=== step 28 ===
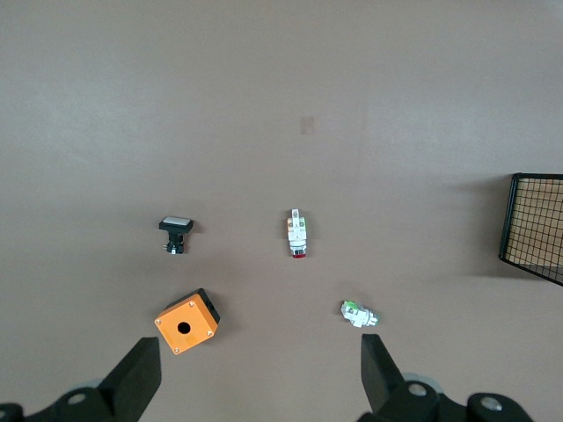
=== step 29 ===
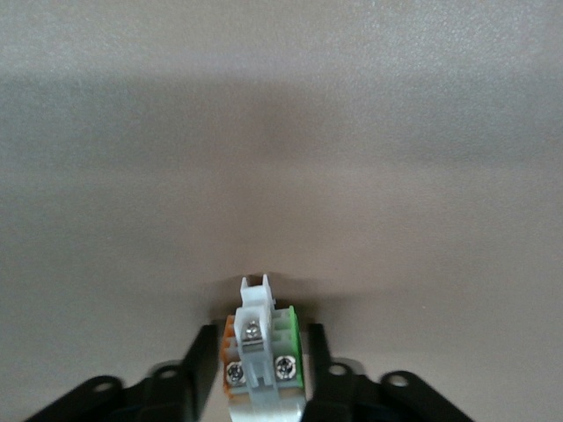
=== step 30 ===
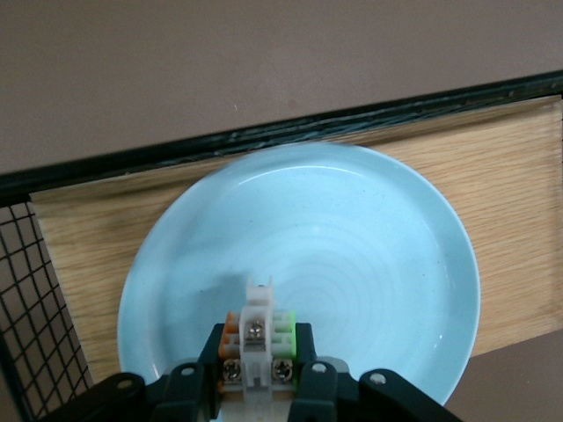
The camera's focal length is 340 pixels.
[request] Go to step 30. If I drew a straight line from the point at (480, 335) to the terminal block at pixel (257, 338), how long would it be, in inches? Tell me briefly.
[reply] Somewhere around 6.6 in.
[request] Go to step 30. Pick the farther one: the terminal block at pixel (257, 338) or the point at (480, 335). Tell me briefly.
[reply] the point at (480, 335)
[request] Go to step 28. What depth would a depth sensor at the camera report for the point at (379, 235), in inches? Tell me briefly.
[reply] Estimated at 23.8 in.
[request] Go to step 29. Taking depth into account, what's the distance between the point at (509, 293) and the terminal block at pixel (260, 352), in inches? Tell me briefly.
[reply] Straight line: 4.5 in.
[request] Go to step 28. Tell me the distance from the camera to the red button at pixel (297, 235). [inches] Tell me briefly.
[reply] Around 22.5 in.
